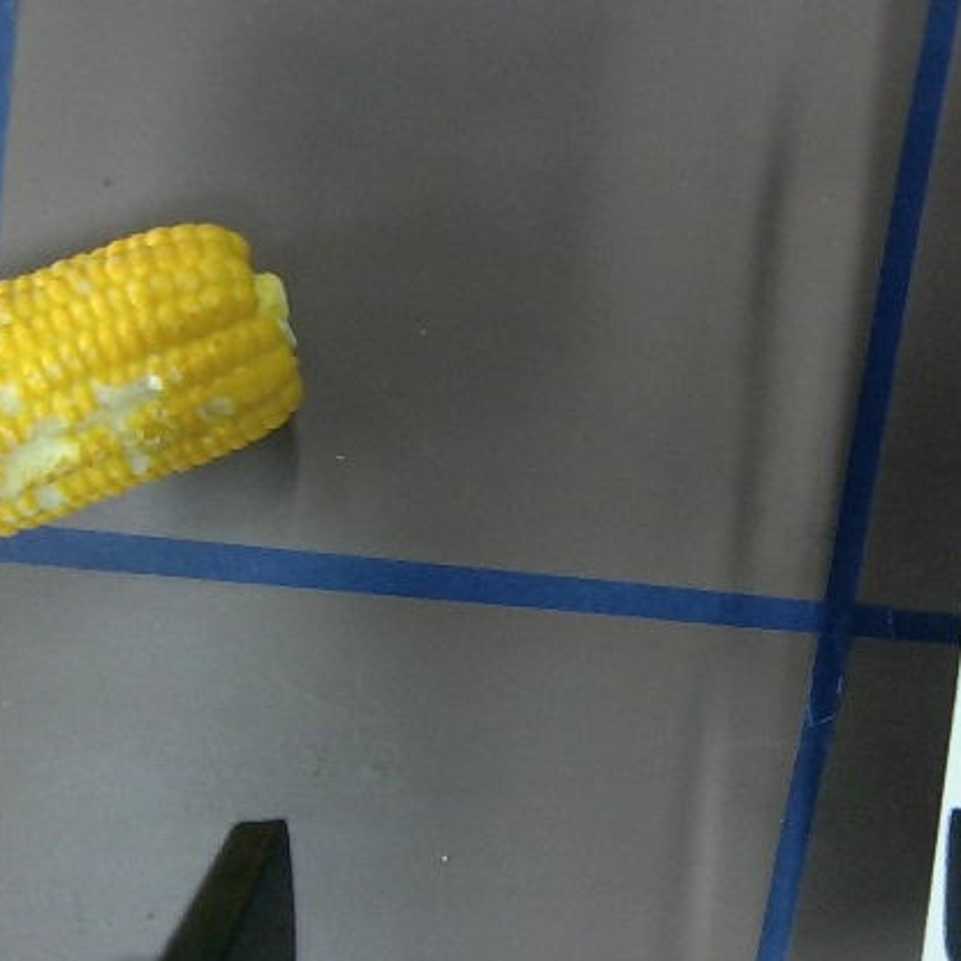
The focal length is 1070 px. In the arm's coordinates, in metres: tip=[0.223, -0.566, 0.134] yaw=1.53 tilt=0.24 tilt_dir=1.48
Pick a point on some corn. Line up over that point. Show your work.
Corn: at (121, 367)
Spot straight below the gripper: (455, 604)
Offset right in the picture ≈ -0.076 m
Offset up in the picture ≈ 0.069 m
Picture right, in the arm's axes = (cos(yaw), sin(yaw)) = (cos(1.53), sin(1.53)) = (0.041, 0.999)
Picture up, in the arm's axes = (-sin(yaw), cos(yaw)) = (-0.999, 0.041)
Move = offset right × picture right + offset up × picture up = -0.076 × (0.041, 0.999) + 0.069 × (-0.999, 0.041) = (-0.072, -0.073) m
New position = tip + move = (0.223, -0.566) + (-0.072, -0.073) = (0.151, -0.639) m
Distance to move = √((-0.072)² + (-0.073)²) = 0.103 m
Lined up before the move (within 0.02 m)? 0.103 ≥ 0.02, so no
